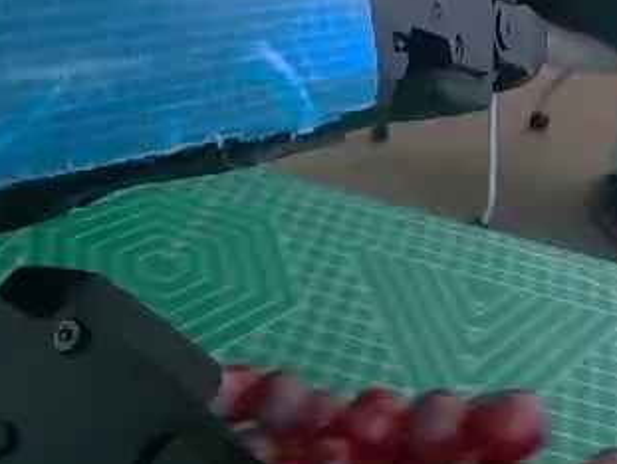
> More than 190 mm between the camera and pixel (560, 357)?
yes
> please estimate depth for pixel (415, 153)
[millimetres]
2157
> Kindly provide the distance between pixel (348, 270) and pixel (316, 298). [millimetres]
25
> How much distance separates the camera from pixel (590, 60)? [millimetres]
1716
